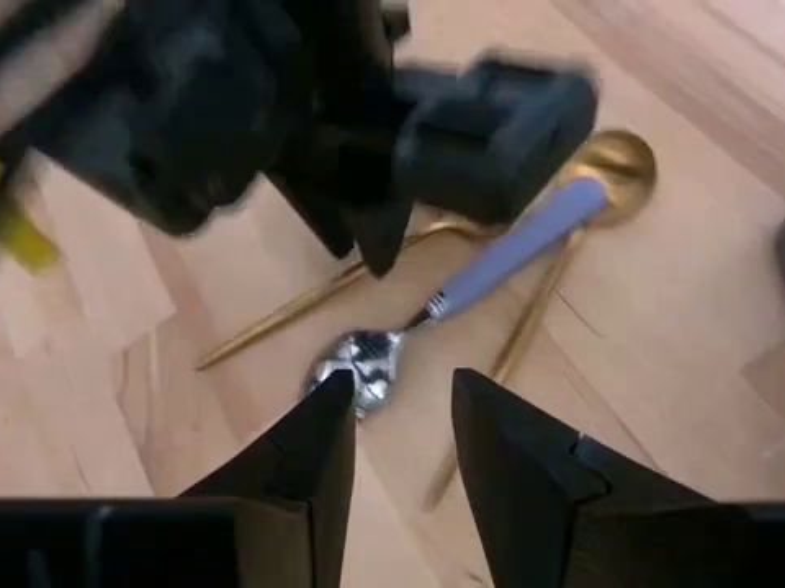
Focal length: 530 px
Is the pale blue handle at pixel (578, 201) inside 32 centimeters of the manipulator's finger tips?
yes

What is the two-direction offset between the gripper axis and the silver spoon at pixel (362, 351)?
1.0 centimeters left, 5.0 centimeters down

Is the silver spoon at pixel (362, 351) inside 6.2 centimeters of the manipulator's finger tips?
no

